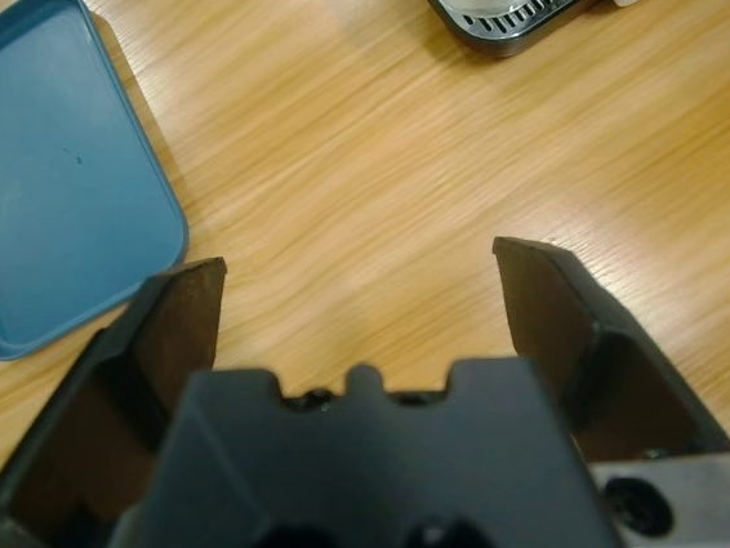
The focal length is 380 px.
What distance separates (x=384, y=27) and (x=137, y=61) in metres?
0.172

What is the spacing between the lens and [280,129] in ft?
0.831

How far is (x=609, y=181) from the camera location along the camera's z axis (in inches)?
9.10

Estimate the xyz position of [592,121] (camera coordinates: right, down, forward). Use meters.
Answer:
(0.138, -0.092, 0.235)

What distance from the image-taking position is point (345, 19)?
0.256 meters

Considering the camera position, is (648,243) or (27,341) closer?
(648,243)

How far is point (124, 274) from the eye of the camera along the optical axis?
9.95 inches

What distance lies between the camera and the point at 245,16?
263 mm

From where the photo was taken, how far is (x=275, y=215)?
0.248 metres

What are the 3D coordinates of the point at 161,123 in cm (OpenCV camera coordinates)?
(-13.8, -10.2, 26.1)

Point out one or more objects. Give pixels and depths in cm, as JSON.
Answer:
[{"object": "blue tray", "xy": [44, 185], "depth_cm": 26.4}]

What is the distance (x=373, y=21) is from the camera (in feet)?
0.835

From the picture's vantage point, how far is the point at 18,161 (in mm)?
268

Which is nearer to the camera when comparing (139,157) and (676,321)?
(676,321)

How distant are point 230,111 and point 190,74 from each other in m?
0.040

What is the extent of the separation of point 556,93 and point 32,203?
35.5 centimetres

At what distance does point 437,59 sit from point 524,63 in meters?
0.053
